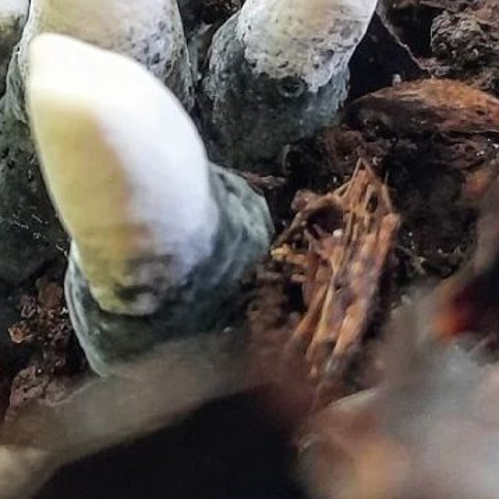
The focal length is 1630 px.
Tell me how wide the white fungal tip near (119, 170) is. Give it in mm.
14 mm
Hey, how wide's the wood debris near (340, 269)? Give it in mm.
11 mm
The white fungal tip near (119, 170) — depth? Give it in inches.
5.7 in
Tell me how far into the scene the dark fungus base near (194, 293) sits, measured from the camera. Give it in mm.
162 mm
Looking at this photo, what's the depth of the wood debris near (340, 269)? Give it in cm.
16.4 cm
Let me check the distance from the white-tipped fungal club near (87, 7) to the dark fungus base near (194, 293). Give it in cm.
3.2 cm
